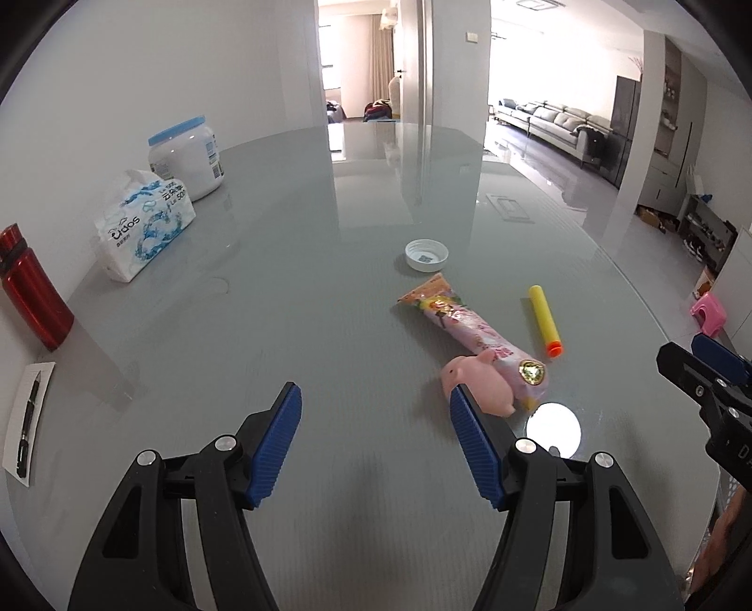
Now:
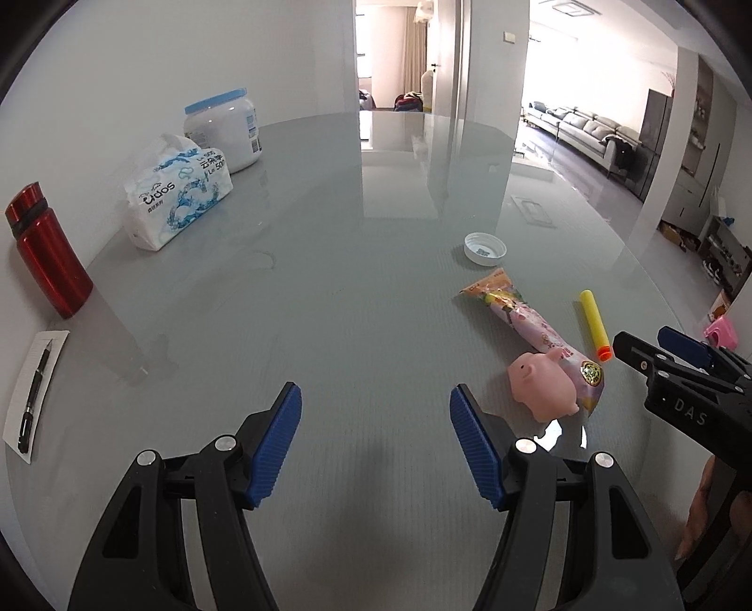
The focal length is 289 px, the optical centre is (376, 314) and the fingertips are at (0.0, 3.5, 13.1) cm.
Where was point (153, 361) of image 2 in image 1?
[134, 385]
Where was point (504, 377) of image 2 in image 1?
[438, 381]
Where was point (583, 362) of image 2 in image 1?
[523, 361]
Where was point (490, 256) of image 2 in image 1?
[432, 262]
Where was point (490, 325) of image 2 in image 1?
[425, 331]
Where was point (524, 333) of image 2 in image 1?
[458, 337]
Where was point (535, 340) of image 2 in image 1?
[469, 343]
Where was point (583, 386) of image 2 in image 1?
[521, 386]
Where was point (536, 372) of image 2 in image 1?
[464, 375]
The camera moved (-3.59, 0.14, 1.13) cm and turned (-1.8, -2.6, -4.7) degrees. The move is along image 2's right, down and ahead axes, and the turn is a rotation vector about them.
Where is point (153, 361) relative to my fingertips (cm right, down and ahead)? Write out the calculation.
In image 1: (134, 385)
Lens distortion: too large to triangulate
Depth ≈ 17.8 cm
Right of the camera ≈ -17.8 cm
Down from the camera ≈ 3.7 cm
Offset = (right, down, depth) - fingertips = (-17.8, 3.7, 17.8) - (0.0, 3.5, 13.1) = (-17.8, 0.2, 4.7) cm
If I closed now, would that point be between the fingertips? no
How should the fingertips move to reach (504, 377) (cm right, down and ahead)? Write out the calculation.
In image 1: (438, 381)
Lens distortion: too large to triangulate
Depth ≈ 17.2 cm
Right of the camera ≈ 8.3 cm
Down from the camera ≈ 4.1 cm
Offset = (right, down, depth) - fingertips = (8.3, 4.1, 17.2) - (0.0, 3.5, 13.1) = (8.3, 0.6, 4.1) cm
If I closed now, would that point be between the fingertips? no
